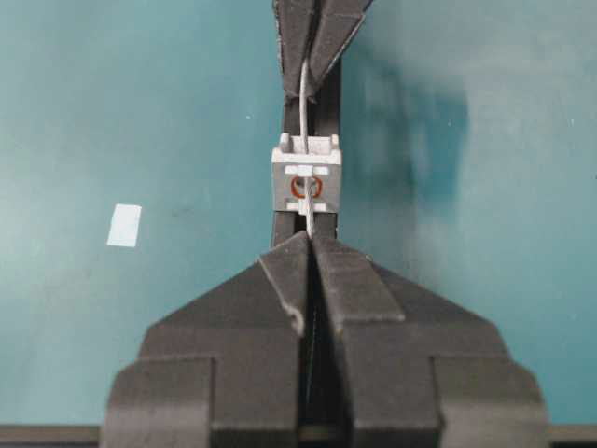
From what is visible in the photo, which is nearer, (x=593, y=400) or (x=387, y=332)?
(x=387, y=332)

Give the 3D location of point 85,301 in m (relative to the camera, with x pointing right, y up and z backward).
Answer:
(-0.075, -0.025, -0.217)

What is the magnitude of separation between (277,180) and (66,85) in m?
0.143

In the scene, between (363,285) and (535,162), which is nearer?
(363,285)

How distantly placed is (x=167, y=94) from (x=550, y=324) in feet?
0.586

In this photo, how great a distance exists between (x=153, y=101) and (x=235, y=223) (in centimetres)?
7.2

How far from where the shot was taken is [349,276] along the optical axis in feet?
0.387

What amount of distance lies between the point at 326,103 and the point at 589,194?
0.110 metres

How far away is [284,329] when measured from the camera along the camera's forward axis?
0.319 feet

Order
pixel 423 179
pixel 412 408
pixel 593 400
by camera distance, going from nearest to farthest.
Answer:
1. pixel 412 408
2. pixel 593 400
3. pixel 423 179

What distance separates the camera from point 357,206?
0.233 m

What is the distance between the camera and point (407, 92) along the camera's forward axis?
0.855 feet

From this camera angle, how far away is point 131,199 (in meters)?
0.237

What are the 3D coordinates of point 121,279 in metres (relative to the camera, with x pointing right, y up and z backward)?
(-0.063, -0.017, -0.221)

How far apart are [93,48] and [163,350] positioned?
228 mm

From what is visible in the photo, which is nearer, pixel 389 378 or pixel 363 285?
pixel 389 378

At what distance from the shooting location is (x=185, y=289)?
218mm

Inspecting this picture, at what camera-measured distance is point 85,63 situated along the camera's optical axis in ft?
0.894

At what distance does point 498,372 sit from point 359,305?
0.095ft

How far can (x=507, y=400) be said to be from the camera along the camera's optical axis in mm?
77

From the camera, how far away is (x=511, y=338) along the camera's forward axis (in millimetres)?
207

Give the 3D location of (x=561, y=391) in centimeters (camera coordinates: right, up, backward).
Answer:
(8.7, -5.2, -19.8)

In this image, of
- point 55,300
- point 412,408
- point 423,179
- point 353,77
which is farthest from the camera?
point 353,77
